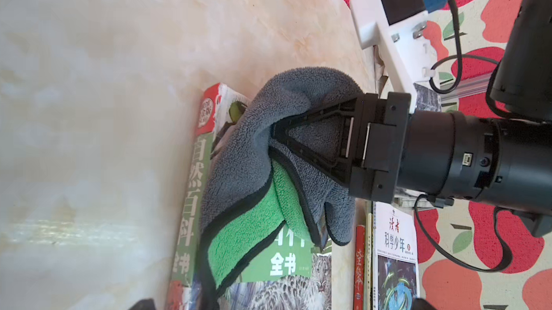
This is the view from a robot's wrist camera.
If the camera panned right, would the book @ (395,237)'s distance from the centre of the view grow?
no
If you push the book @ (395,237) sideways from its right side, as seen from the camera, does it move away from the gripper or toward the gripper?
toward the gripper
